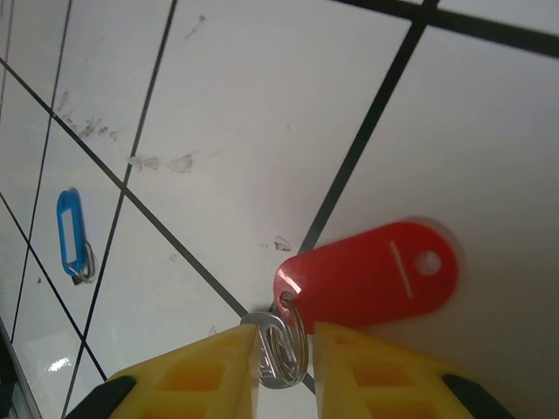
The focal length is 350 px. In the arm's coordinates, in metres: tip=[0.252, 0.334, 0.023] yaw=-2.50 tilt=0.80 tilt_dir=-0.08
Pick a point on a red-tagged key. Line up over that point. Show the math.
Red-tagged key: pixel (371, 279)
Where the gripper would land: (305, 332)
Offset right in the picture ≈ 0.021 m
Offset up in the picture ≈ 0.017 m
Picture right, in the arm's axes = (cos(yaw), sin(yaw)) = (cos(-2.50), sin(-2.50)) = (-0.801, -0.598)
Picture up, in the arm's axes = (-sin(yaw), cos(yaw)) = (0.598, -0.801)
Move = offset right × picture right + offset up × picture up = 0.021 × (-0.801, -0.598) + 0.017 × (0.598, -0.801) = (-0.007, -0.026) m
Goal = tip + move = (0.252, 0.334) + (-0.007, -0.026) = (0.245, 0.308) m
Length of the move = √((-0.007)² + (-0.026)²) = 0.027 m
Lined up before the move (within 0.02 m)? 0.027 ≥ 0.02, so no
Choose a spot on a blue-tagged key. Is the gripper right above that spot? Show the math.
Blue-tagged key: pixel (72, 231)
Where the gripper would land: (305, 332)
Offset right in the picture ≈ -0.154 m
Offset up in the picture ≈ 0.029 m
Picture right, in the arm's axes = (cos(yaw), sin(yaw)) = (cos(-2.50), sin(-2.50)) = (-0.801, -0.598)
Picture up, in the arm's axes = (-sin(yaw), cos(yaw)) = (0.598, -0.801)
Move = offset right × picture right + offset up × picture up = -0.154 × (-0.801, -0.598) + 0.029 × (0.598, -0.801) = (0.141, 0.069) m
Goal = tip + move = (0.252, 0.334) + (0.141, 0.069) = (0.393, 0.403) m
Length of the move = √(0.141² + 0.069²) = 0.157 m
Lined up (within 0.02 m)? 0.157 ≥ 0.02, so no
